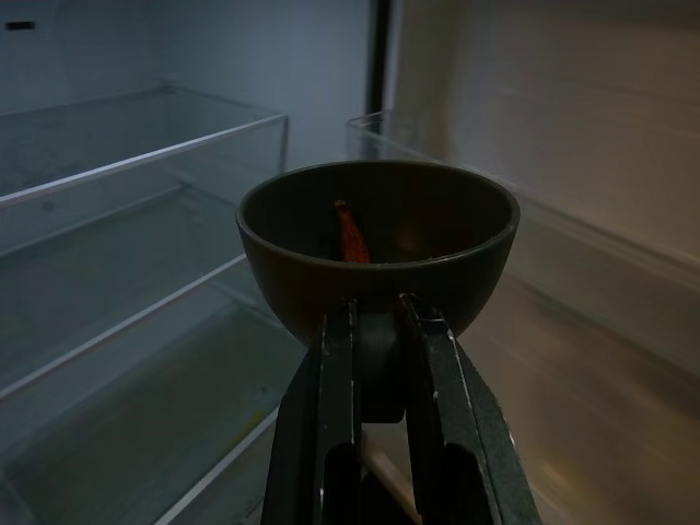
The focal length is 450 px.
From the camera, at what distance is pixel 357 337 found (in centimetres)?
9.1

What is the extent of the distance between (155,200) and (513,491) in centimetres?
72.6

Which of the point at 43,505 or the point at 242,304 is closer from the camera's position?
the point at 43,505

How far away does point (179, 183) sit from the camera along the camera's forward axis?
71.3 cm

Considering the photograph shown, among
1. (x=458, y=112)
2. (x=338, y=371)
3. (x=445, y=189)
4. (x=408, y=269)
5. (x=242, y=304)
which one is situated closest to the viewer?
(x=338, y=371)

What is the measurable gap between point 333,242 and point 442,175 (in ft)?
0.17

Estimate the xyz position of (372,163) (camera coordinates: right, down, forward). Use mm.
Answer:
(8, -40, 185)

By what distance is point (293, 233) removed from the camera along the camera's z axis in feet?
0.59

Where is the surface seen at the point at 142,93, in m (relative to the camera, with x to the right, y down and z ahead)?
(-0.308, -0.245, 0.650)

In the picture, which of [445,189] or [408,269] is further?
[445,189]

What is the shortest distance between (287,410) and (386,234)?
124 mm

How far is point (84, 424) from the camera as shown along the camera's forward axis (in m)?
0.61

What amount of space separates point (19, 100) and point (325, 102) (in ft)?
1.23

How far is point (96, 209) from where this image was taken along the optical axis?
633 mm

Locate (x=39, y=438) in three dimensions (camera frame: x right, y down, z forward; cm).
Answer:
(-41.2, 23.6, 58.1)

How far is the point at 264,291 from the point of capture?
0.454ft

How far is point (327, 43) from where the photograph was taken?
1.602 feet

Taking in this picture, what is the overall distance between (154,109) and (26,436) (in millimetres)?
481

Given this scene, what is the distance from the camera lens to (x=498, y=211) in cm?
14.9

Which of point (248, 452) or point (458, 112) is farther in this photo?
point (248, 452)

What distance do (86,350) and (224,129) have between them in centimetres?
35.3

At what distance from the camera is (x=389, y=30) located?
43.1 centimetres

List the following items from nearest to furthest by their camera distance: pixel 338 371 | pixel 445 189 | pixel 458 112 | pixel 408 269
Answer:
pixel 338 371, pixel 408 269, pixel 445 189, pixel 458 112
